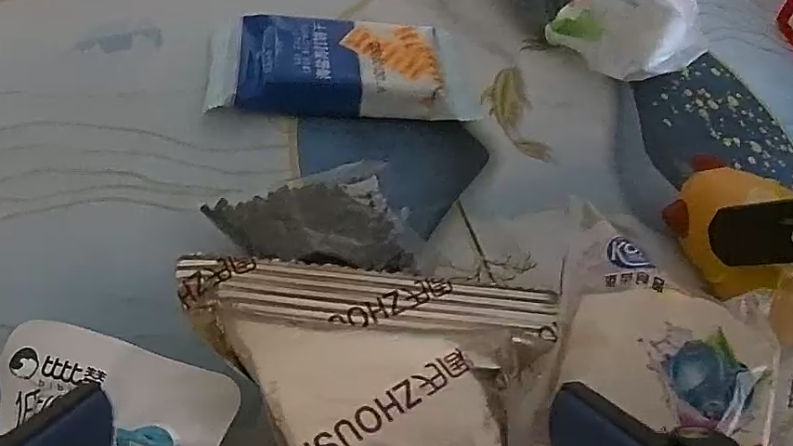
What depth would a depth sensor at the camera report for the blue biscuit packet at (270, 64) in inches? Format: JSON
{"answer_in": 9.5}

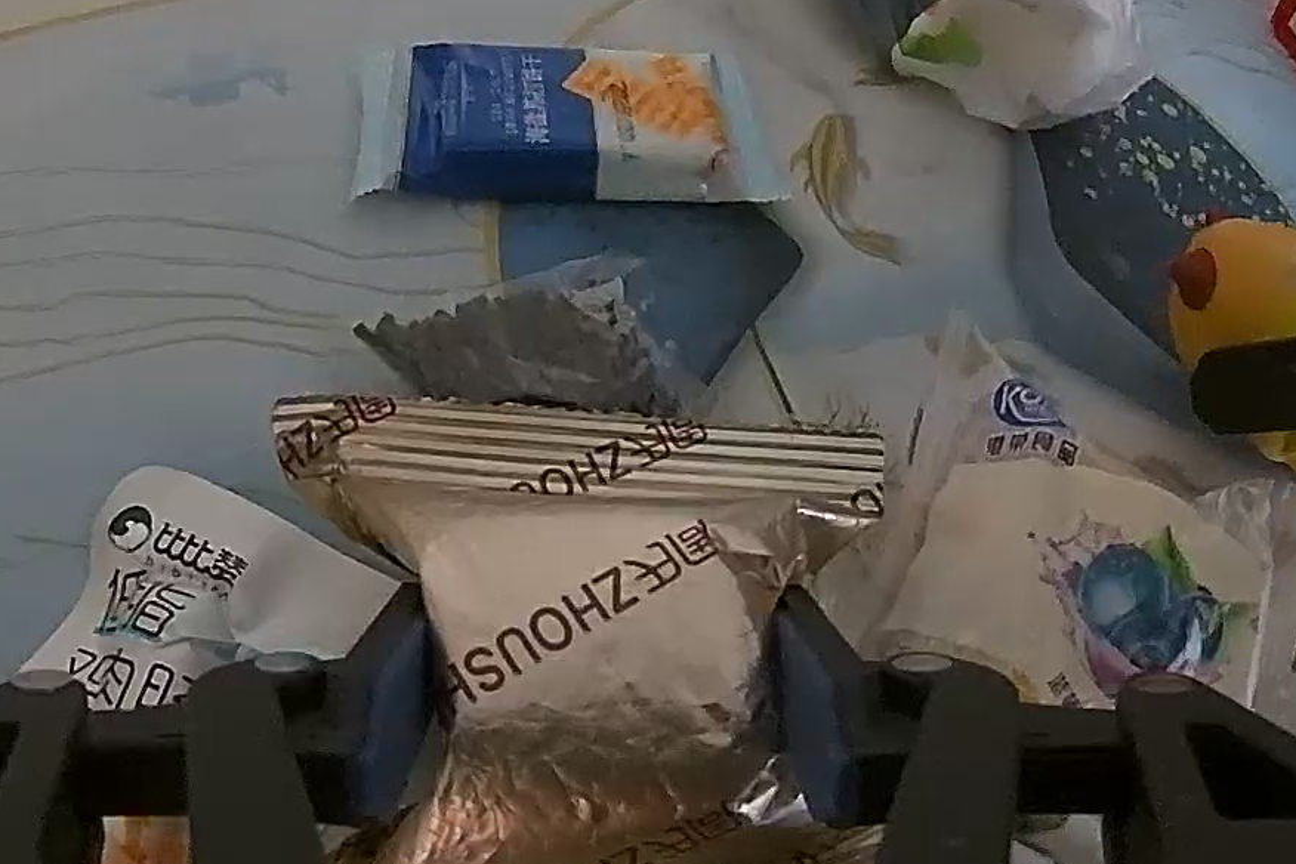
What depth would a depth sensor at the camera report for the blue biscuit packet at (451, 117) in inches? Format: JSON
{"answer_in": 9.7}

